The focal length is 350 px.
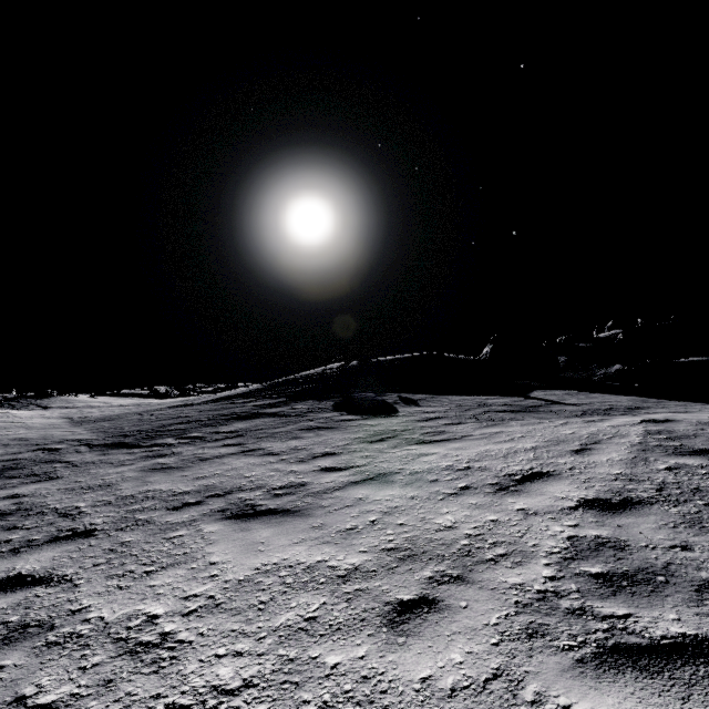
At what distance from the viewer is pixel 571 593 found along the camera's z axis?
227cm

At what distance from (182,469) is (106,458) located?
10.9ft

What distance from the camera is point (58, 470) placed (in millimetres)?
8273

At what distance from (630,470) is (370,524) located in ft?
10.3

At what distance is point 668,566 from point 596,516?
2.47 ft

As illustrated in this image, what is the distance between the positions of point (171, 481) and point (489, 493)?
557 cm

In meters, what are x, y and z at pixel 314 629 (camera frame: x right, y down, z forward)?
(-0.26, 1.74, 2.24)

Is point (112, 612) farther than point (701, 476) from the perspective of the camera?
No

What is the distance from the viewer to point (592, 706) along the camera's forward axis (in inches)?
58.3

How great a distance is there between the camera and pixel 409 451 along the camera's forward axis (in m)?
6.90

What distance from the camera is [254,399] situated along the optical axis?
725 inches

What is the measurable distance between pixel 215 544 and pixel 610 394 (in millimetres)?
14548

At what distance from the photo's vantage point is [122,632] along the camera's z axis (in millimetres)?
2486

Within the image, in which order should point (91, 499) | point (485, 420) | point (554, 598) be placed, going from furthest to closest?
point (485, 420), point (91, 499), point (554, 598)

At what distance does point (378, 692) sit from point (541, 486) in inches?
122

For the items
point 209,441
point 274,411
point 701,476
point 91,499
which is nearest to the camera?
point 701,476

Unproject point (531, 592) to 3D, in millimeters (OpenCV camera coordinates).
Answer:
(1155, 1553, 2316)

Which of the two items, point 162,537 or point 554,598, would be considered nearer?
point 554,598

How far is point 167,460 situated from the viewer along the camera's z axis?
830cm

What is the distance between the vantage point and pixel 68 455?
9.55 m

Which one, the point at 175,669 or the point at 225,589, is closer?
the point at 175,669

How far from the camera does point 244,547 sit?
11.9 feet

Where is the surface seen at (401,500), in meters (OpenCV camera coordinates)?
(0.57, 1.77, 4.31)
